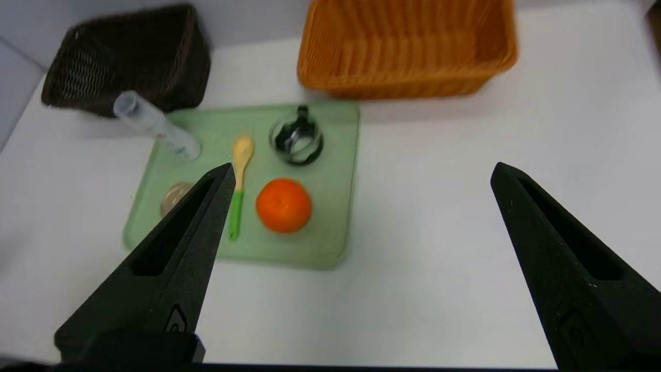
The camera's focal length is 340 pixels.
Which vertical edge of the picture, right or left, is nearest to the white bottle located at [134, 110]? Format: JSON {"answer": "left"}
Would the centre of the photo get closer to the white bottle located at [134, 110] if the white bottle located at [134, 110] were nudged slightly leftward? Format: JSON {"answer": "no"}
